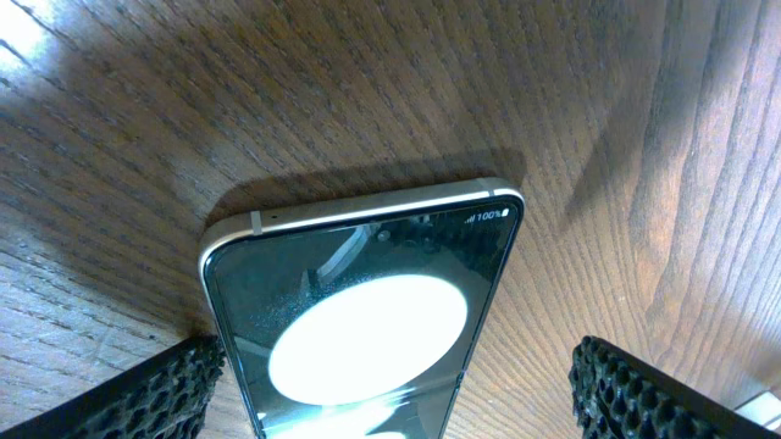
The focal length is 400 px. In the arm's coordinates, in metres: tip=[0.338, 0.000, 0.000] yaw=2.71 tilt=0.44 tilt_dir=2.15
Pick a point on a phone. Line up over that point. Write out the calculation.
Phone: pixel (350, 281)
Going straight down, the gripper lands at: (375, 326)
Offset right in the image ≈ -0.006 m
Offset up in the image ≈ 0.019 m
Image right, in the arm's axes = (cos(yaw), sin(yaw)) = (cos(2.71), sin(2.71)) = (-0.908, 0.418)
Image up, in the arm's axes = (-sin(yaw), cos(yaw)) = (-0.418, -0.908)
Move = offset right * image right + offset up * image up = -0.006 * (-0.908, 0.418) + 0.019 * (-0.418, -0.908) = (-0.002, -0.020) m
Target = tip + move = (0.338, 0.000) + (-0.002, -0.020) = (0.336, -0.020) m
Length of the move = sqrt((-0.002)^2 + (-0.020)^2) = 0.02010 m
Lined up already (within 0.02 m)? 0.02010 >= 0.02, so no
